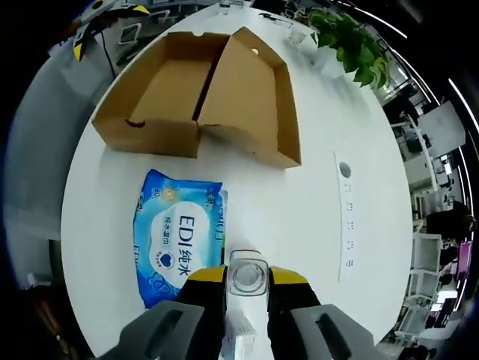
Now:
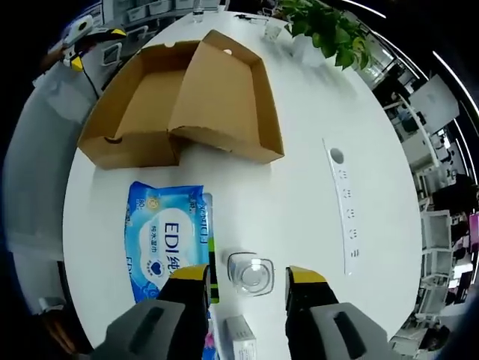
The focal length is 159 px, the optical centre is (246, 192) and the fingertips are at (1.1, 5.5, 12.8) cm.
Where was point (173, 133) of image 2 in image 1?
[201, 127]
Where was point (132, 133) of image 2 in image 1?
[158, 120]
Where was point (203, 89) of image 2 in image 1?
[232, 87]
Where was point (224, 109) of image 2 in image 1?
[249, 110]
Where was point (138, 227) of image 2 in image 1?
[151, 216]
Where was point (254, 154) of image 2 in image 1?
[274, 159]
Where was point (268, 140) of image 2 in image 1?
[287, 147]
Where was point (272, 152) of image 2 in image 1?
[290, 160]
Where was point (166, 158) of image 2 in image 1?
[186, 150]
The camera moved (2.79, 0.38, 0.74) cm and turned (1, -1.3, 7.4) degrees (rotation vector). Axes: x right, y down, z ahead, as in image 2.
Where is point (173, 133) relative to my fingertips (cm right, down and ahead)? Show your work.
In image 1: (201, 127)
Lens distortion: too large to triangulate
Depth: about 14.7 cm
Right of the camera: about -7.8 cm
Down from the camera: about -6.3 cm
Offset = (right, down, depth) - fingertips = (-7.8, -6.3, 14.7) - (1.1, 5.5, 12.8) = (-8.9, -11.8, 1.9) cm
Between the fingers? no
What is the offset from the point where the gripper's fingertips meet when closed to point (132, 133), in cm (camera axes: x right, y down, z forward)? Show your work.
In image 1: (158, 120)
Lens distortion: too large to triangulate
Depth: about 13.5 cm
Right of the camera: about -12.8 cm
Down from the camera: about -6.6 cm
Offset = (right, down, depth) - fingertips = (-12.8, -6.6, 13.5) - (1.1, 5.5, 12.8) = (-13.9, -12.1, 0.7) cm
Between the fingers? no
